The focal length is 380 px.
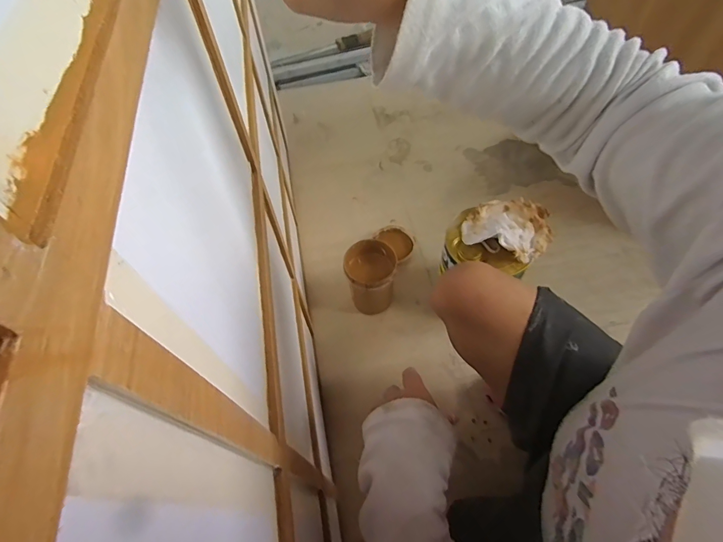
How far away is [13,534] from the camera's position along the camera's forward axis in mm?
64

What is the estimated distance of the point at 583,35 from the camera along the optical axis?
272mm

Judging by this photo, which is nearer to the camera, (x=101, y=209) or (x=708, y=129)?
(x=101, y=209)

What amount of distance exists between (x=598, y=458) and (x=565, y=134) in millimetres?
262

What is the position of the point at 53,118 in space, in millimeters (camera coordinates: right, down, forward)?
(-84, -42, 104)

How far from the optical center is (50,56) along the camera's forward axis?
11.1cm

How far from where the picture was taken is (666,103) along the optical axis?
0.259m

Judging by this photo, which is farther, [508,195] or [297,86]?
[297,86]

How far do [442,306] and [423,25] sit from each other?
37.3cm

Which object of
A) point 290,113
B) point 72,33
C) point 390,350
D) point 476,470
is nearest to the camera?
point 72,33

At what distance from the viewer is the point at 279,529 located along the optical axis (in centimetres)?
24.8

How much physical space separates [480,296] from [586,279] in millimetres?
518

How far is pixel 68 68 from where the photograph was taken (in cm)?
11.7

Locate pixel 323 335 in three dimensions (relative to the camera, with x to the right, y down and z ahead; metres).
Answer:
(-0.084, 0.143, 0.839)

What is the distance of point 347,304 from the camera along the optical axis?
90.5 centimetres

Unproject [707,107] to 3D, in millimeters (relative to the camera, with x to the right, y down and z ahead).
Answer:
(213, -101, 235)

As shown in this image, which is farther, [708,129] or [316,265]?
[316,265]

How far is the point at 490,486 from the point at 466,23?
0.717 m

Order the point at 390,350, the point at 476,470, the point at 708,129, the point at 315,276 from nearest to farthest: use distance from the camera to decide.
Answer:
1. the point at 708,129
2. the point at 476,470
3. the point at 390,350
4. the point at 315,276

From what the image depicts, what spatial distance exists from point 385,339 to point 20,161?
0.771 metres

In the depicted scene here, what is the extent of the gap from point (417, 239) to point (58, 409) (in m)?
0.933

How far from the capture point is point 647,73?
0.273 meters

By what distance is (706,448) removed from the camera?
10.07 inches
